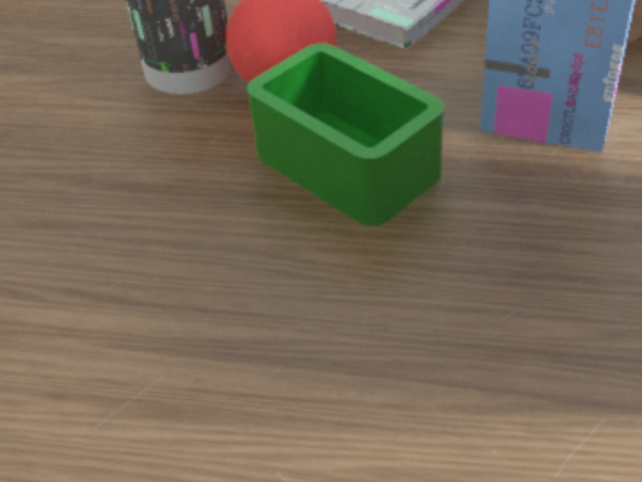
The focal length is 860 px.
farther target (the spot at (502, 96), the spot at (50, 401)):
the spot at (502, 96)
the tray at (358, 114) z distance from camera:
46 cm
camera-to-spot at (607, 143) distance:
45 cm
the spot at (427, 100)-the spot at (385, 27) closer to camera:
the spot at (427, 100)
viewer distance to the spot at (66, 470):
34 cm
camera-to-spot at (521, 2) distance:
40 cm
